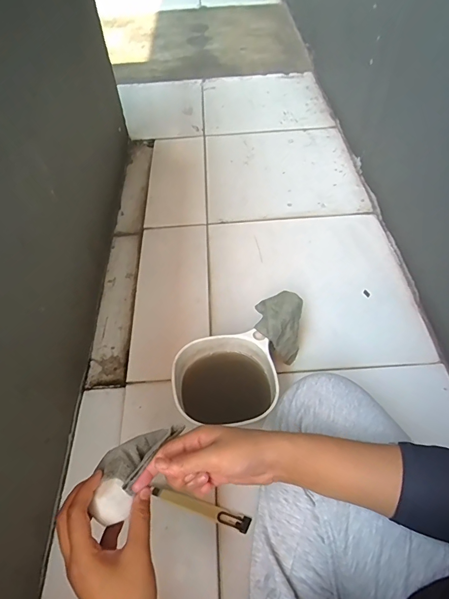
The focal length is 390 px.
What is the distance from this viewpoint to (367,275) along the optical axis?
78.7cm

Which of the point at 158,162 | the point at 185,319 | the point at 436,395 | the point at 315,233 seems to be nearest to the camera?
the point at 436,395

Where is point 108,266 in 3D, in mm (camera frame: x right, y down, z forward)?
(-258, -74, 871)

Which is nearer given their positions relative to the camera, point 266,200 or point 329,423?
point 329,423

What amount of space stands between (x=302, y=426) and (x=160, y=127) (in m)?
1.102

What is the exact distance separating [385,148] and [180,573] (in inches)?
34.93

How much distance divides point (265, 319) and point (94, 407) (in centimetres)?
32.8

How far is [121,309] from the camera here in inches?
31.02

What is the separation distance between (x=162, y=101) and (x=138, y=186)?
1.549 feet

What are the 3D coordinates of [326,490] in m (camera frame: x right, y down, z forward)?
(0.097, 0.183, 0.375)

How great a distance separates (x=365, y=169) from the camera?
3.351 feet

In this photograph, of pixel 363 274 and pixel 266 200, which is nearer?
pixel 363 274

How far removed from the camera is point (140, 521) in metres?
0.348

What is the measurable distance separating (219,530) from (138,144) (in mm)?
1017

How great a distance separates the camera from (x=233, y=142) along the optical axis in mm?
1120

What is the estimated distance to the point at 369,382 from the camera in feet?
2.177

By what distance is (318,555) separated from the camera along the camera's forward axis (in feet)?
1.286

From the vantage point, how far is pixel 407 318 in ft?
2.428

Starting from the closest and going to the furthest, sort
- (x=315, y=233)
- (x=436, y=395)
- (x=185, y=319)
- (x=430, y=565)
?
(x=430, y=565), (x=436, y=395), (x=185, y=319), (x=315, y=233)

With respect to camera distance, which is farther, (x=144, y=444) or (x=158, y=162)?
(x=158, y=162)

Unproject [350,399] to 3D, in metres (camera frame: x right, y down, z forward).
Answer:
(0.148, 0.118, 0.461)

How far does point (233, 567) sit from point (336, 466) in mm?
257

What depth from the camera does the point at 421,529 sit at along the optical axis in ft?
1.200
